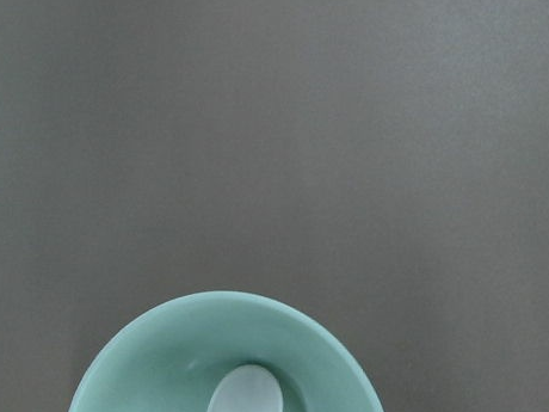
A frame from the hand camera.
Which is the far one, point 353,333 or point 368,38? point 368,38
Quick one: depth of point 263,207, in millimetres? 297 millimetres
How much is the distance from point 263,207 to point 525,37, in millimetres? 165 millimetres
